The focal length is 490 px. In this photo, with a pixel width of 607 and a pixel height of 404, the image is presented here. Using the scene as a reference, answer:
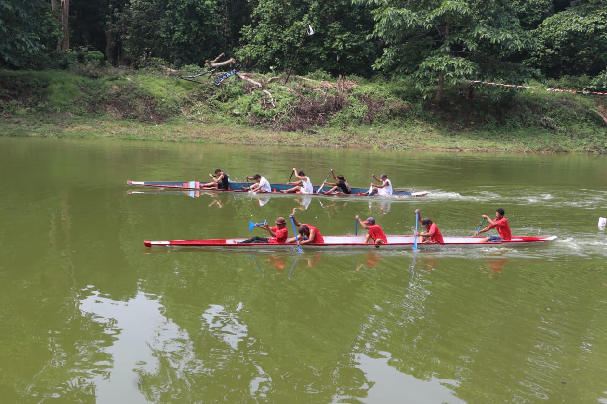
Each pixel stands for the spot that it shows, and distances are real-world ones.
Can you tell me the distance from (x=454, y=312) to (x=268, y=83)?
28650mm

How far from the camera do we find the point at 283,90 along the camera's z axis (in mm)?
33219

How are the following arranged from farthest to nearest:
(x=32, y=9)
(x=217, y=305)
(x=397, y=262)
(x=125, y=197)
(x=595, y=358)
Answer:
(x=32, y=9) → (x=125, y=197) → (x=397, y=262) → (x=217, y=305) → (x=595, y=358)

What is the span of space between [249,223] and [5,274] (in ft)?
16.2

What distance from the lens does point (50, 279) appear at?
8334 millimetres

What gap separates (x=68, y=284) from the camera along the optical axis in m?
8.18

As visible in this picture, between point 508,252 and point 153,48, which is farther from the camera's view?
point 153,48

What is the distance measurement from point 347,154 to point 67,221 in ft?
55.9

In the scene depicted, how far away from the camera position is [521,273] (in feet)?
31.8

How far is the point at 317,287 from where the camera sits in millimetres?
8617

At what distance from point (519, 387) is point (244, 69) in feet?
117

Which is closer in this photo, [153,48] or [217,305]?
[217,305]

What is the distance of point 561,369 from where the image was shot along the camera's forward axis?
20.2 feet

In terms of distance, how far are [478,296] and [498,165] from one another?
694 inches

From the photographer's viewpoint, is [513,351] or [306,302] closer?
[513,351]

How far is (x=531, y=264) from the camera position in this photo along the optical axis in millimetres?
10260

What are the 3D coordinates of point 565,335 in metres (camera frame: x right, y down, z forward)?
(3.75, 1.91, 7.03)

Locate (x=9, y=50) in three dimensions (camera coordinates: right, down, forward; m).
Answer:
(-17.11, -8.84, 28.69)

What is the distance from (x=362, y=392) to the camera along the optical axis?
5.69 metres

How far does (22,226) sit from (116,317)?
18.4ft

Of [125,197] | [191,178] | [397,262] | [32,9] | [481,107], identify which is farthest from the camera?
[481,107]

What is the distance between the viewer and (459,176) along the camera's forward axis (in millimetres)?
20715

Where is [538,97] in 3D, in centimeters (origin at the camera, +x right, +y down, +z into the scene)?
(1662, -738, 3479)
